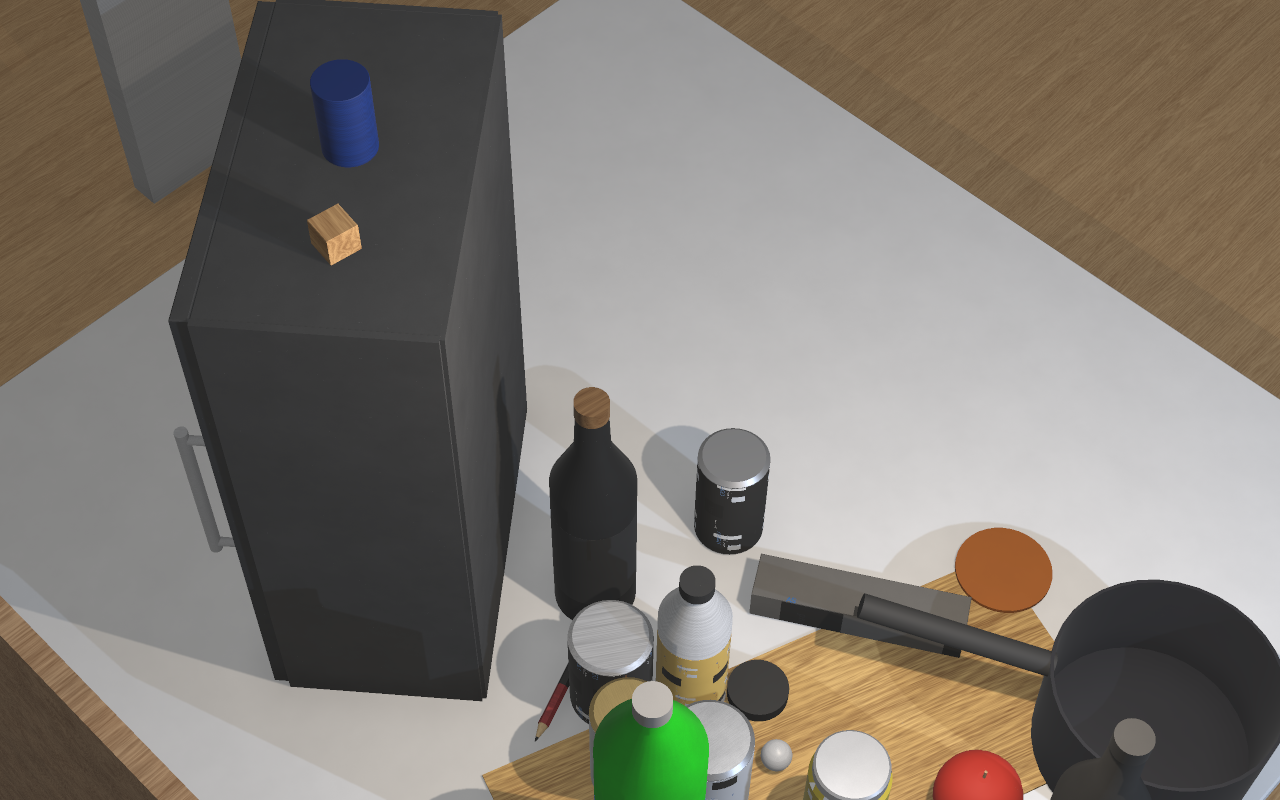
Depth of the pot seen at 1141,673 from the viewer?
about 5.9 ft

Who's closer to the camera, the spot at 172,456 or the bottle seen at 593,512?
the bottle seen at 593,512

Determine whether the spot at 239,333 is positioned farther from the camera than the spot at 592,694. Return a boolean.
false

